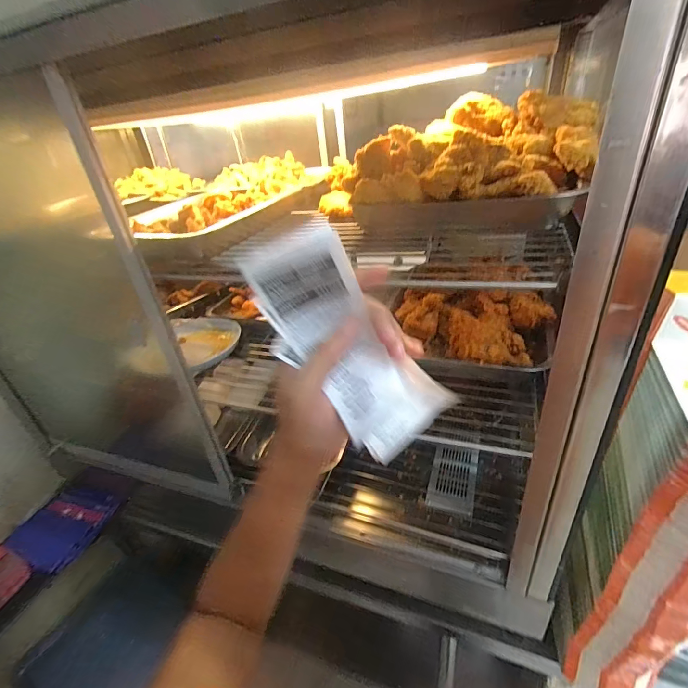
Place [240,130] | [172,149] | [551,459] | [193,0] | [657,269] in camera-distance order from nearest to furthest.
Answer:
[657,269] → [551,459] → [193,0] → [240,130] → [172,149]

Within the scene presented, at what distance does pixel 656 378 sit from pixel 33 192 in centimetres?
115.9

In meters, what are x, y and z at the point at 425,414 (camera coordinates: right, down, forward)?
(0.068, 0.059, 0.311)

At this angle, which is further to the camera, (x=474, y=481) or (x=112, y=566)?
(x=112, y=566)

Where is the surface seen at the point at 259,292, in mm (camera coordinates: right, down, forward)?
(-50, -30, 218)

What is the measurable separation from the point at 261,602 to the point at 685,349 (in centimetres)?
44.7

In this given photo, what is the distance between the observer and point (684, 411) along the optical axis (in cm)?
29.5

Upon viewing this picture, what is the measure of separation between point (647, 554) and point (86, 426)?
40.27 inches

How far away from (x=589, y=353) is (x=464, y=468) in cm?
44.2

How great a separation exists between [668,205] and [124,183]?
1.013 meters

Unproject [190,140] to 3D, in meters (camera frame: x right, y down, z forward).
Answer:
(-0.532, -0.706, 1.293)

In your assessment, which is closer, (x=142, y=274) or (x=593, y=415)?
(x=593, y=415)

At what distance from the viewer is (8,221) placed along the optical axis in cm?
81.2

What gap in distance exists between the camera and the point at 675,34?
0.684ft

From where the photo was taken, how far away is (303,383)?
0.777 feet

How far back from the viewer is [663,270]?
26.5 centimetres

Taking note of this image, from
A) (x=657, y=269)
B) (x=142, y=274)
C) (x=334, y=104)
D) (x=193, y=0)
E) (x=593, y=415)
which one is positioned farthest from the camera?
(x=334, y=104)

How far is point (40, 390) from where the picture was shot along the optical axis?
0.880 metres

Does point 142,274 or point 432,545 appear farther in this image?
point 432,545

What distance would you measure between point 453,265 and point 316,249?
41.6 centimetres

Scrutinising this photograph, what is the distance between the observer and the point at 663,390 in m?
0.328

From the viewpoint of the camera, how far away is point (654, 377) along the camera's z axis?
1.138ft

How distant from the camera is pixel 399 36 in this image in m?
0.756
